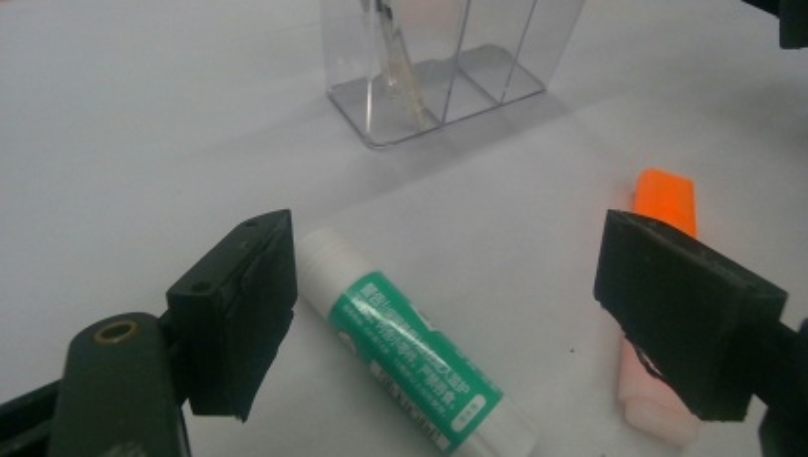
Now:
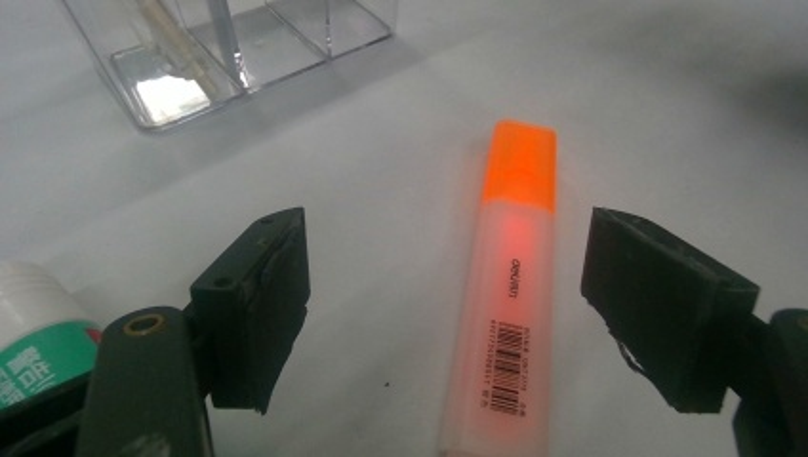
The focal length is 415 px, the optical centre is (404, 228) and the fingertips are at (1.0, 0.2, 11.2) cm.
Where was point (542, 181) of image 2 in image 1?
[684, 221]
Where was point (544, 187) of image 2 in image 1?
[687, 226]
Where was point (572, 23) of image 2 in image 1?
[692, 91]
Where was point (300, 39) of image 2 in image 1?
[476, 88]
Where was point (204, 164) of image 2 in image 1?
[417, 177]
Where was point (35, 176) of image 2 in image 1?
[300, 172]
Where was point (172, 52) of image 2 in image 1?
[404, 92]
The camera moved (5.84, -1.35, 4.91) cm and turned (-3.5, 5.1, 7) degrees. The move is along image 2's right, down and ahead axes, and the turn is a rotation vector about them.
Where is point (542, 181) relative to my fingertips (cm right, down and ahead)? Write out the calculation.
Same point in image 1: (684, 221)
Lens distortion: small
With the camera's turn undone = (684, 221) rotated by (3.5, -5.1, -7) degrees = (630, 166)
Shift in x = 630 − 542 = 88 px
Pixels from centre = 630 − 404 = 226 px
Depth = (focal length × move right − pixels from centre × move ahead) / shift = (415 × 5.84 − 226 × 4.91) / 88 = (2423.6 − 1109.66) / 88 = 1313.94 / 88 = 14.9 cm
Right of the camera = (x − centre x) × depth / focal length = (542 − 404) × 14.9 / 415 = 5.0 cm
Down from the camera = (y − centre y) × depth / focal length = (181 − 228) × 14.9 / 415 = -1.7 cm
Offset = (right, down, depth) − fingertips = (5.0, -1.7, 14.9) − (1.0, 0.2, 11.2) = (4.0, -1.9, 3.7) cm
Between the fingers? no
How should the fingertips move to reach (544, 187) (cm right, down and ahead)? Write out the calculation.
Same point in image 1: (687, 226)
Lens distortion: small
With the camera's turn undone = (687, 226) rotated by (3.5, -5.1, -7) degrees = (633, 171)
Shift in x = 633 − 544 = 89 px
Pixels from centre = 633 − 404 = 229 px
Depth = (focal length × move right − pixels from centre × move ahead) / shift = (415 × 5.84 − 229 × 4.91) / 89 = (2423.6 − 1124.39) / 89 = 1299.21 / 89 = 14.6 cm
Right of the camera = (x − centre x) × depth / focal length = (544 − 404) × 14.6 / 415 = 4.9 cm
Down from the camera = (y − centre y) × depth / focal length = (187 − 228) × 14.6 / 415 = -1.4 cm
Offset = (right, down, depth) − fingertips = (4.9, -1.4, 14.6) − (1.0, 0.2, 11.2) = (3.9, -1.6, 3.4) cm
Between the fingers? no
